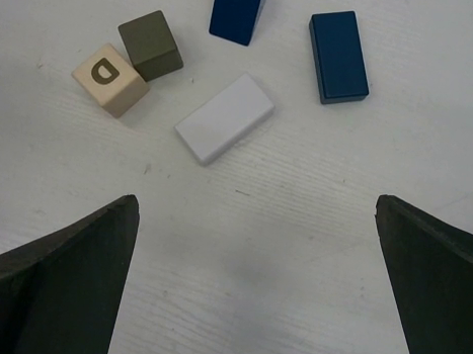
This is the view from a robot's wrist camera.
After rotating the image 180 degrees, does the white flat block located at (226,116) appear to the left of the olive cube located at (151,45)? Yes
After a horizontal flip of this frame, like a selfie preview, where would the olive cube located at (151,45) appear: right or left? Right
